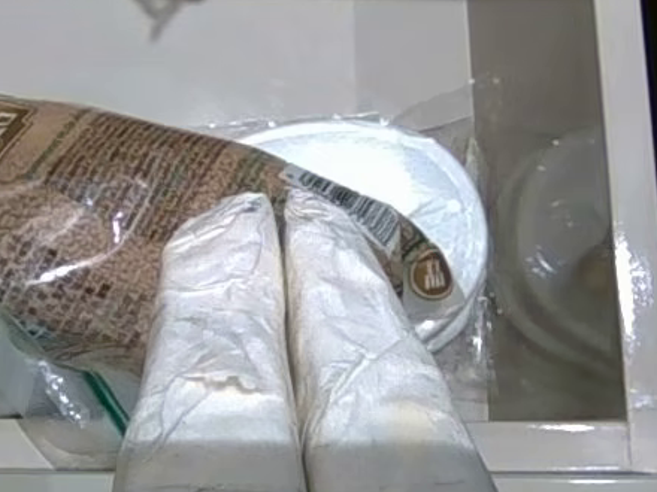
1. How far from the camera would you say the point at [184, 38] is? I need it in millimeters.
483 mm
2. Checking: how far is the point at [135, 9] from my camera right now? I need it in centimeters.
48.3 cm
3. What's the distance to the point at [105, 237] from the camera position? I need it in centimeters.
32.1 cm
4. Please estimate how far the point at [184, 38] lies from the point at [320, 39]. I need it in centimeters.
6.8 cm
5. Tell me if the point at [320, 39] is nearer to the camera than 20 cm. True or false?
false
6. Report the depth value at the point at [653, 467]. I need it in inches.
12.4 in
